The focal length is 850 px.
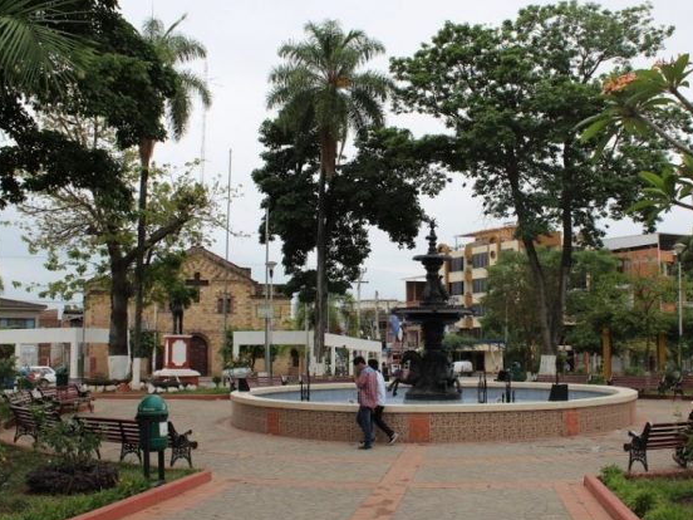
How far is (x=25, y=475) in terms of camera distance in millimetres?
11672

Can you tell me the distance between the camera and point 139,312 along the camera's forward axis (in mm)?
37899

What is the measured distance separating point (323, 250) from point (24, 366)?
24719mm

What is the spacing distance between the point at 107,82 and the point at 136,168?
21.2 metres

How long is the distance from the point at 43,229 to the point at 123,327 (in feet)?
17.0

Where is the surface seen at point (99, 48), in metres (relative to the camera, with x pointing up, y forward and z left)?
(3.55, 14.46, 4.13)

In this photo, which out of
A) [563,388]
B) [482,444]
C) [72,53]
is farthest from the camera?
[563,388]

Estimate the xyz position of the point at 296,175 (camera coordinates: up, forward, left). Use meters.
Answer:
(3.98, 39.87, 2.31)

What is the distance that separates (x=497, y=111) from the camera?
30.8 meters

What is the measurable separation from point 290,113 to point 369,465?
2454 centimetres

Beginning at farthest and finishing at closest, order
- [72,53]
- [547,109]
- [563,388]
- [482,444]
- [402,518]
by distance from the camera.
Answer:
1. [547,109]
2. [563,388]
3. [482,444]
4. [402,518]
5. [72,53]

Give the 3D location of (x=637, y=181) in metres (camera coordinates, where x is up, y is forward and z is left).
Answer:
(2.88, 30.36, -10.64)

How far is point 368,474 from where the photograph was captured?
12.5 meters

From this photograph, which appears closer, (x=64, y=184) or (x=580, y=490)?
(x=580, y=490)

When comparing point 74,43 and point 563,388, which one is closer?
point 74,43

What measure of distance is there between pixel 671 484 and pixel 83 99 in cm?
1002

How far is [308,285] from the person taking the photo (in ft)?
135

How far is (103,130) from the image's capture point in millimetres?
32267

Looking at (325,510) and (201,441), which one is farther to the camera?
(201,441)

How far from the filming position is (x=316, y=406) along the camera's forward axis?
55.2 feet

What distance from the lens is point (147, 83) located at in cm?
1461

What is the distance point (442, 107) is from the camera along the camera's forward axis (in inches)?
1281

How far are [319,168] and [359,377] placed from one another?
24.3 metres
